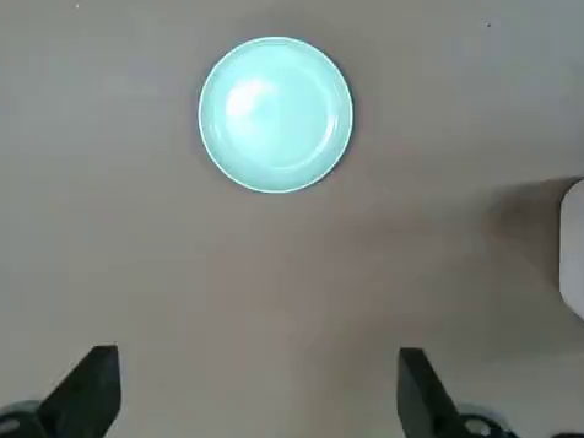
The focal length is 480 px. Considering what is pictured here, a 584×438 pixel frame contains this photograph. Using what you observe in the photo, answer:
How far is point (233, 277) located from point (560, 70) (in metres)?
0.526

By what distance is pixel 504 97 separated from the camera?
0.634 meters

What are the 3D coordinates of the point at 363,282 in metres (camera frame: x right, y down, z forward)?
(0.102, 0.091, 0.686)

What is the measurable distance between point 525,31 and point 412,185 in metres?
0.249

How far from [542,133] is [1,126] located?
0.738 metres

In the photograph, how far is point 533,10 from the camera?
2.004 feet

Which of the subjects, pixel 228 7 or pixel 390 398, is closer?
pixel 228 7

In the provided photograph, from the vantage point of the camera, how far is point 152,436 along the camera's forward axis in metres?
0.735

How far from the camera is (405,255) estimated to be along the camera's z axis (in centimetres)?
67.8

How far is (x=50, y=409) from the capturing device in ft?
0.357

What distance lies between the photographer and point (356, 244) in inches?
26.53

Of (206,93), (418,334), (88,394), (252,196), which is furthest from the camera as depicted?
(418,334)

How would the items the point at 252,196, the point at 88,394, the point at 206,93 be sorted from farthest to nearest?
the point at 252,196
the point at 206,93
the point at 88,394

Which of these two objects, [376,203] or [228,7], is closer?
[228,7]

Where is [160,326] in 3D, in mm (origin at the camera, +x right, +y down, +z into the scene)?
(-193, 157, 698)

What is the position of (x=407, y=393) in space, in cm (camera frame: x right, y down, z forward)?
(3.1, 4.7, 13.0)

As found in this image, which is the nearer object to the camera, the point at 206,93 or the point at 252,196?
the point at 206,93

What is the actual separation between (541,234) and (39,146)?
71.0cm

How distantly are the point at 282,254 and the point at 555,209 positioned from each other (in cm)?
38.7

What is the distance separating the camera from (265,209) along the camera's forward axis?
2.174ft

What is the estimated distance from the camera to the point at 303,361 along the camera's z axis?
71.0 cm

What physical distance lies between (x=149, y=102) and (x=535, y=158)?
0.532 metres

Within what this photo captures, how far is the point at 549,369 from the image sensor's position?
71.6 cm
